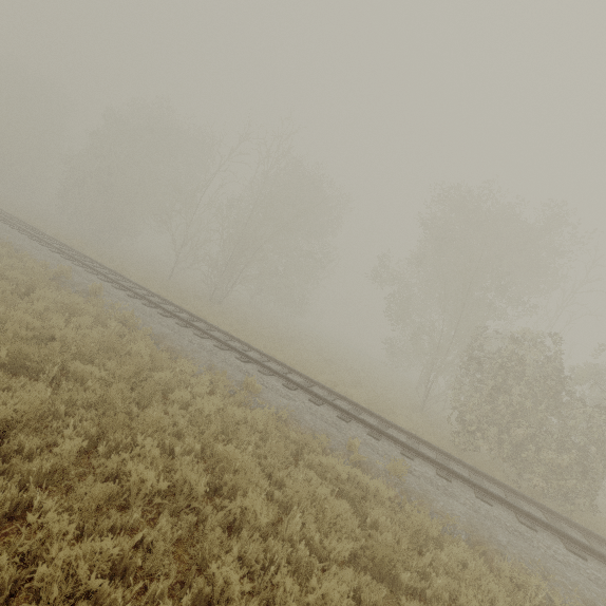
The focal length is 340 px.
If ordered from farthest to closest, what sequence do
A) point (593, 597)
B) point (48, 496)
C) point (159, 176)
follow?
point (159, 176) > point (593, 597) > point (48, 496)

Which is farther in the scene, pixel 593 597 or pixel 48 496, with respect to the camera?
pixel 593 597

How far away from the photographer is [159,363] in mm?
8689

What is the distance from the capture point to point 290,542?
493 centimetres

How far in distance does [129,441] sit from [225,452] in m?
1.48

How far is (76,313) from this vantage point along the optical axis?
33.0 feet

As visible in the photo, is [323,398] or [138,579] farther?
[323,398]

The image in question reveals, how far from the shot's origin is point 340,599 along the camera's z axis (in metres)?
3.86

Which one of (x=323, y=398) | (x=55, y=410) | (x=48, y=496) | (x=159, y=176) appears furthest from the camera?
(x=159, y=176)

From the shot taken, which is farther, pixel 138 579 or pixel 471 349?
pixel 471 349

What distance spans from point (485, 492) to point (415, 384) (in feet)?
71.6

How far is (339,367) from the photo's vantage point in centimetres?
2324

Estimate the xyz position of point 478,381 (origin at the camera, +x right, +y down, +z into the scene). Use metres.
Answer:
(7.66, 3.44, 14.64)

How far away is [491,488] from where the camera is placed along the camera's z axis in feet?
31.7

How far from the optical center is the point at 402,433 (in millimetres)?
11049

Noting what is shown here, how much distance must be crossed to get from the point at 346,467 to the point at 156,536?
408 centimetres

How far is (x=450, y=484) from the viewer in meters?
8.55

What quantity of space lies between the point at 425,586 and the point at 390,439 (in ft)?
15.0

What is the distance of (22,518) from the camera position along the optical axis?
12.4 feet

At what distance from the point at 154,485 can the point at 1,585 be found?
5.23ft

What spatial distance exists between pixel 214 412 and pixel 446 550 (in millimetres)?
5209

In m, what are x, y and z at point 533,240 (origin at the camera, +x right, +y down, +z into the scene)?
(15.29, -4.14, 22.22)

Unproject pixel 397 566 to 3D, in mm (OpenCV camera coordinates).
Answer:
(1412, 3932, 5035)
